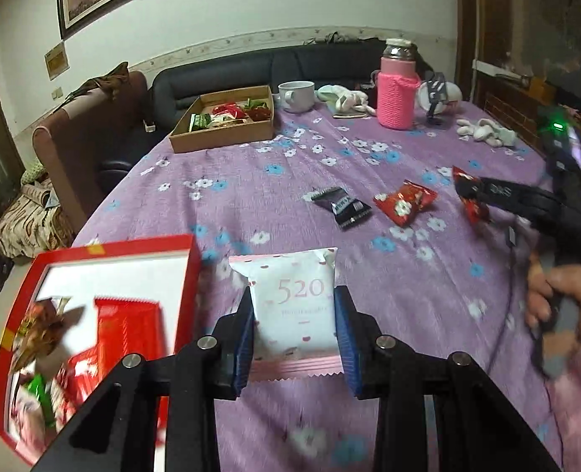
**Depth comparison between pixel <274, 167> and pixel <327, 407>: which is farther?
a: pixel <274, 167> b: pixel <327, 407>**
a: pixel <274, 167>

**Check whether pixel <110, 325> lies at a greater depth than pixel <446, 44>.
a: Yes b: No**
b: No

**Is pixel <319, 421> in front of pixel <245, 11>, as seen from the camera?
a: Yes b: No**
a: Yes

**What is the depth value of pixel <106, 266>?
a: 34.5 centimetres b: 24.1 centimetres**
b: 24.1 centimetres

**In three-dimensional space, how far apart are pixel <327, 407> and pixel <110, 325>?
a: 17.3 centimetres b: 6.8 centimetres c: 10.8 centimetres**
a: 17.3 centimetres

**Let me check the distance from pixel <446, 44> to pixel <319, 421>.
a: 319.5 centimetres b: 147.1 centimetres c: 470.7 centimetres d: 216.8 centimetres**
d: 216.8 centimetres

